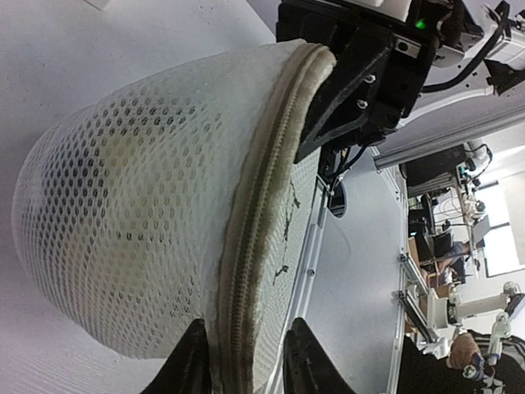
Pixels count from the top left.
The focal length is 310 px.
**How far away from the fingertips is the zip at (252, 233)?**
Approx. 4.0 cm

